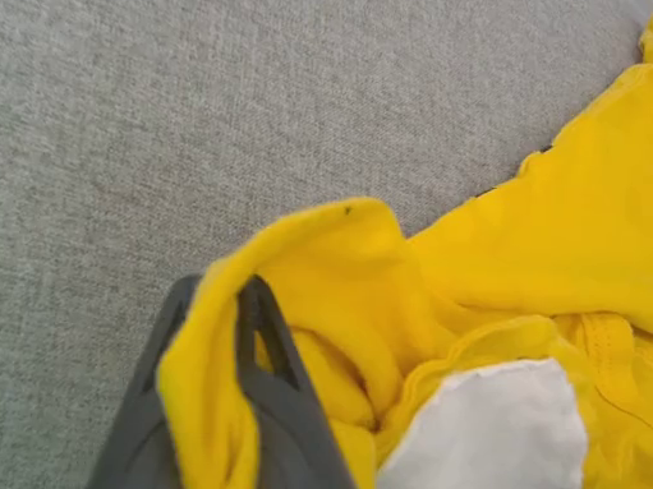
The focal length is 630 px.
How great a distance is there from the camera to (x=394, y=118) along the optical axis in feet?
0.686

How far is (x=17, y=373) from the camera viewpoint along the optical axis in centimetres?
12.8

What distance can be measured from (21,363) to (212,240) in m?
0.054

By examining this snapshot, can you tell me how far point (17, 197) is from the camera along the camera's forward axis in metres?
0.133

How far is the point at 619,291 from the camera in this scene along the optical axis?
229 millimetres

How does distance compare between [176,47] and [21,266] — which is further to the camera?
[176,47]

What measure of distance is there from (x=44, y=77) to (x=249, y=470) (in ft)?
0.371

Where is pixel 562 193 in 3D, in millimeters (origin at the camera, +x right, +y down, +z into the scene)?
(86, -19, 243)

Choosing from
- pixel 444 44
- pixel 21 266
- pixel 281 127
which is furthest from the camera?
pixel 444 44

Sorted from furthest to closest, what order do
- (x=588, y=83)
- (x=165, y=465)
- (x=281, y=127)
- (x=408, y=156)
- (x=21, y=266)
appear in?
(x=588, y=83) > (x=408, y=156) > (x=281, y=127) > (x=21, y=266) > (x=165, y=465)

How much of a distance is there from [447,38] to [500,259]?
9.0 cm

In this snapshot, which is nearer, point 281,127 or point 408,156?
point 281,127

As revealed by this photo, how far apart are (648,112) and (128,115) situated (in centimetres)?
26.0

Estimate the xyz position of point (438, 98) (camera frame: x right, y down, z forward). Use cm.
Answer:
(3.9, -5.1, 22.6)

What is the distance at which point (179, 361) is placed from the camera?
0.237 feet

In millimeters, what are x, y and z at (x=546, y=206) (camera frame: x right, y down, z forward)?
(77, -14, 234)

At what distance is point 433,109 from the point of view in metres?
0.222

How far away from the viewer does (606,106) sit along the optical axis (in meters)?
0.284

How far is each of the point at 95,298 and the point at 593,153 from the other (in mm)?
209

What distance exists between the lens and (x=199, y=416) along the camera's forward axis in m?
0.069

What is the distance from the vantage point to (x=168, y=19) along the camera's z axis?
0.542 feet

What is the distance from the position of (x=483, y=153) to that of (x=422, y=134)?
0.030 meters

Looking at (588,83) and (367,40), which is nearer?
(367,40)
